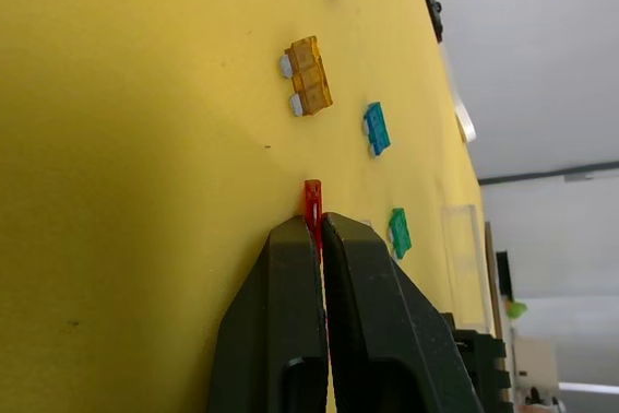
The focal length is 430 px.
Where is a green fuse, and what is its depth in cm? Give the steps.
Position in the image: (400, 238)
Edge pixels: (394, 209), (403, 255)
Size in the image = sqrt((403 - 394)^2 + (255 - 209)^2) = 47 px
True size: about 2.0 cm
Depth = focal length * true size / size in the image = 430 * 2.0 / 47 = 18.3 cm
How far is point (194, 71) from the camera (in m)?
0.077
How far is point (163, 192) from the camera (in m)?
0.066
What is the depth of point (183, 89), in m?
0.073
